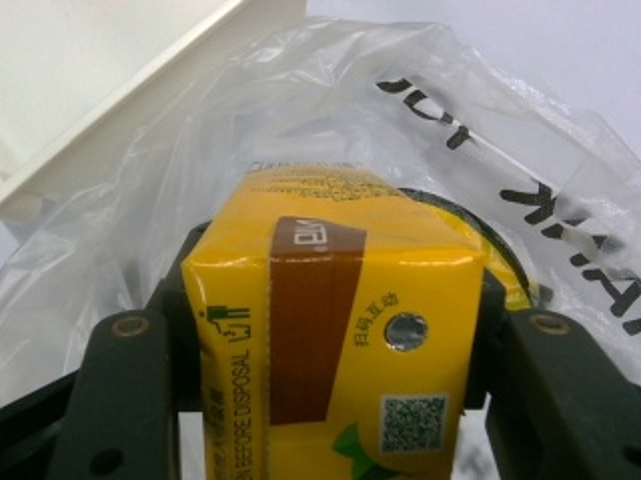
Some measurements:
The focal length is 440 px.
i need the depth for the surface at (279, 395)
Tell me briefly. Its depth is about 73 mm.
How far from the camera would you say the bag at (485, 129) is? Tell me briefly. Estimated at 235 mm.
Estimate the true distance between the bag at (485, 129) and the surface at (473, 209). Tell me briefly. The distance is about 43 mm.
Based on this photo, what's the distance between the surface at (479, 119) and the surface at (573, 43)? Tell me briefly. Roughly 68 mm.
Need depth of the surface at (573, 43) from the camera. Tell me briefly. Roughly 244 mm from the viewpoint.
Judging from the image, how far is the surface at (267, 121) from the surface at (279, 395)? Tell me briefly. Around 189 mm, point to point.
